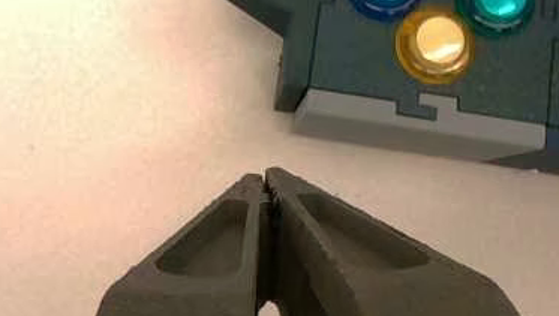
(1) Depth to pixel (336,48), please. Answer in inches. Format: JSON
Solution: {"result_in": 10.8}
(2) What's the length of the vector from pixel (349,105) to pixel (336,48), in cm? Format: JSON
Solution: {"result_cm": 2.5}
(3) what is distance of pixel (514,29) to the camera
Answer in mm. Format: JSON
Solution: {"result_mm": 279}
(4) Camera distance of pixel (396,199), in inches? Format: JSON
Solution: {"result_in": 14.1}
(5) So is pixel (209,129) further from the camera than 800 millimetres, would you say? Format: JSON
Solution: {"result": false}
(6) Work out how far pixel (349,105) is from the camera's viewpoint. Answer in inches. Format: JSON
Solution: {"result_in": 10.8}
